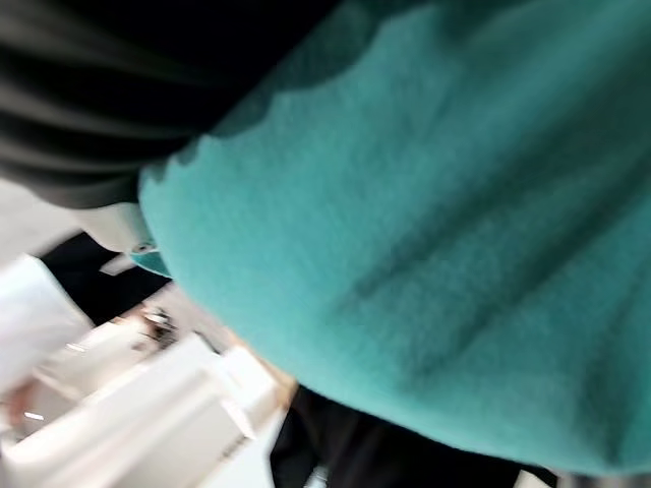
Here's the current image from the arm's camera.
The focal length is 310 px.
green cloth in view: Yes
